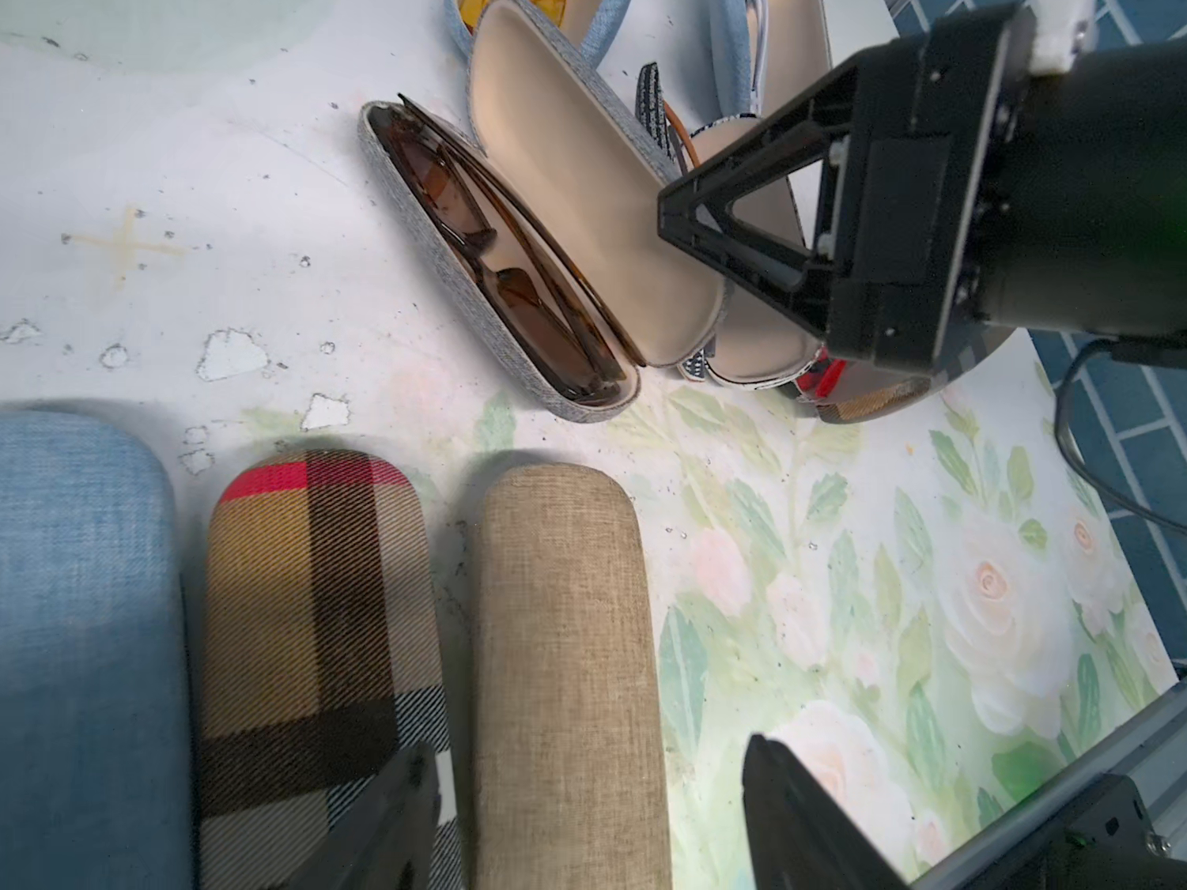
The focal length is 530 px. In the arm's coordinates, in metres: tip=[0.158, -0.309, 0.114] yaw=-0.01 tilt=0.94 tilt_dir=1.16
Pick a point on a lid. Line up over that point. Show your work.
Lid: at (551, 121)
Where the gripper would land: (470, 714)
Offset right in the picture ≈ 0.009 m
Offset up in the picture ≈ 0.206 m
Picture right, in the arm's axes = (cos(yaw), sin(yaw)) = (cos(-0.01), sin(-0.01)) = (1.000, -0.010)
Picture up, in the arm's axes = (-sin(yaw), cos(yaw)) = (0.010, 1.000)
Move = offset right × picture right + offset up × picture up = 0.009 × (1.000, -0.010) + 0.206 × (0.010, 1.000) = (0.011, 0.206) m
New position = tip + move = (0.158, -0.309) + (0.011, 0.206) = (0.169, -0.103) m
Length of the move = √(0.011² + 0.206²) = 0.206 m
Lined up already (within 0.02 m)? 0.206 ≥ 0.02, so no
